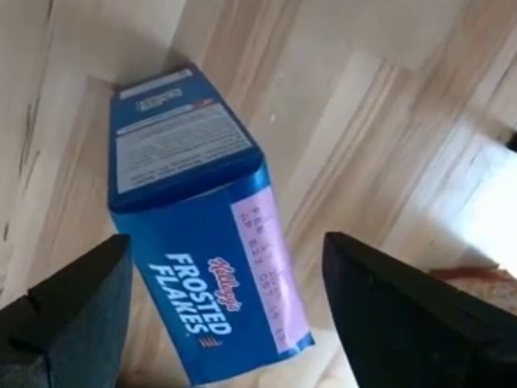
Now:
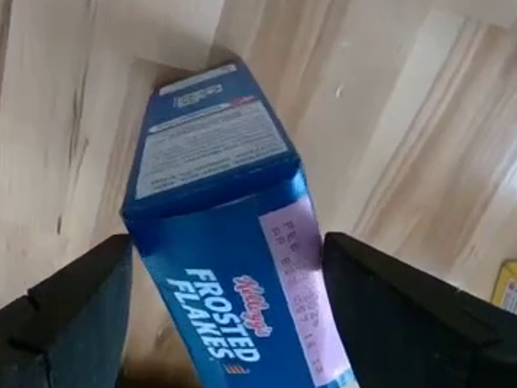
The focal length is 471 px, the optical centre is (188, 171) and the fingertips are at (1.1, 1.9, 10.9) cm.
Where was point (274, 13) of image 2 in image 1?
[221, 41]
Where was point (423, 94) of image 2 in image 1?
[346, 122]
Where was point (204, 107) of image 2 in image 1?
[168, 110]
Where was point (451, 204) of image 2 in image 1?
[366, 219]
